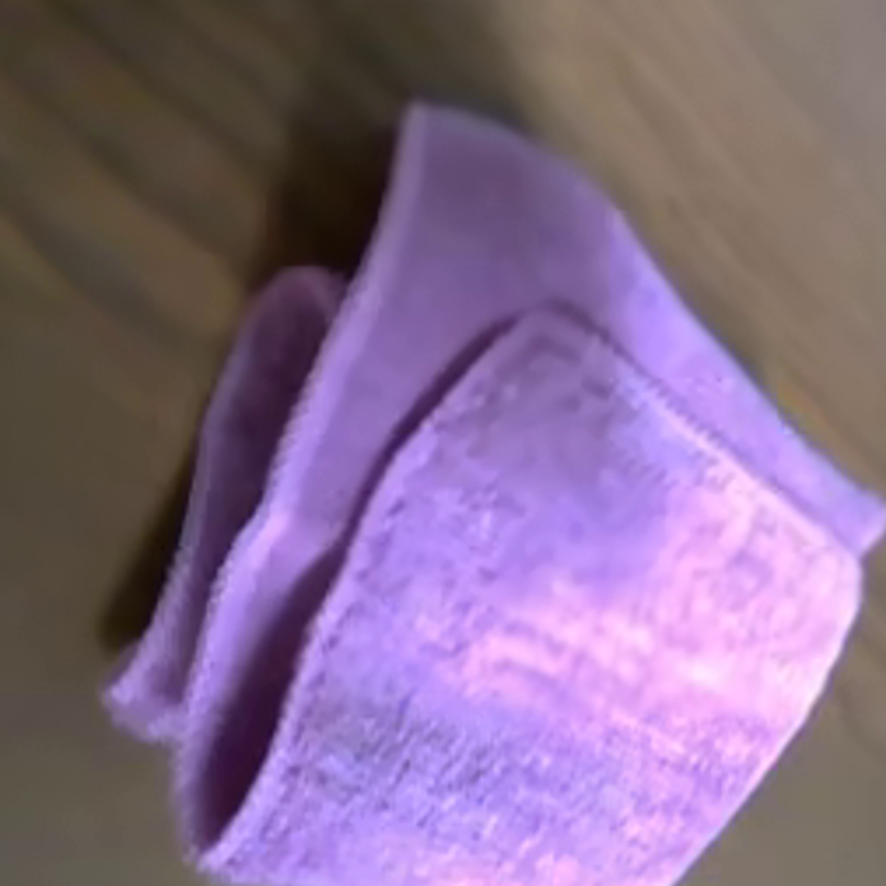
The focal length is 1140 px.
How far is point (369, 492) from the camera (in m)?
0.175
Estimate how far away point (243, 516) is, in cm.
19.8
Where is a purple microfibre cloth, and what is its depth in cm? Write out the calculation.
Pixel: (474, 677)
Edges: (228, 885), (689, 317)
Size in pixels = √((689 - 228)² + (885 - 317)²) = 732 px
Real size ≈ 11.8 cm
Distance = focal length × real size / size in pixels = 1140 × 11.8 / 732 = 18.4 cm
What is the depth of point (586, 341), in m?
0.177
